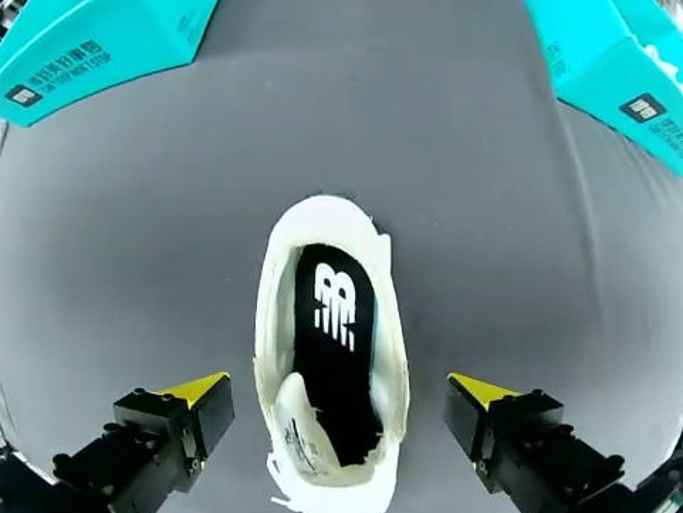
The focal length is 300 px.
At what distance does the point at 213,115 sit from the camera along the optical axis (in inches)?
9.39

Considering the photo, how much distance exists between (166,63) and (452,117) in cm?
29.7

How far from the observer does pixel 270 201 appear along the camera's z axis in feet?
0.78

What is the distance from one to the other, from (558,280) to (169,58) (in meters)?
0.46

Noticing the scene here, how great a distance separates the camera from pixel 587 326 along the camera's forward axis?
241mm

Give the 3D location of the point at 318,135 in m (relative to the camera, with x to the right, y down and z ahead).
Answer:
(-0.019, -0.103, 0.239)

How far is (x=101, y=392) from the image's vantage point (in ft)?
0.77

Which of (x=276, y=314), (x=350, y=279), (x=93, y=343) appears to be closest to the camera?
(x=276, y=314)

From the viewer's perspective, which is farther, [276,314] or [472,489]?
[472,489]

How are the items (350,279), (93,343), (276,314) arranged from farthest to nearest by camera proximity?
(93,343)
(350,279)
(276,314)

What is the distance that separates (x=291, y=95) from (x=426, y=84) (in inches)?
4.94

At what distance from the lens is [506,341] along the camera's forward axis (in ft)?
0.79

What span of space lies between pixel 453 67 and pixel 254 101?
0.20m

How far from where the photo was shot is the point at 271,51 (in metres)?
0.24

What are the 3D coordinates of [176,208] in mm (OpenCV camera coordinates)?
(-148, -45, 238)

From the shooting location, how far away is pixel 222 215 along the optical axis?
23.8cm

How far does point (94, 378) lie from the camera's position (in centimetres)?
23.4

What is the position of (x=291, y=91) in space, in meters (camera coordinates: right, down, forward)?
(-0.045, -0.150, 0.239)

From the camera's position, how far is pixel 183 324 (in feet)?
0.78

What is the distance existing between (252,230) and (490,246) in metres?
0.20

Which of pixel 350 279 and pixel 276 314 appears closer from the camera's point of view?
pixel 276 314

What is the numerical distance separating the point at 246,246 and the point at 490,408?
8.40 inches
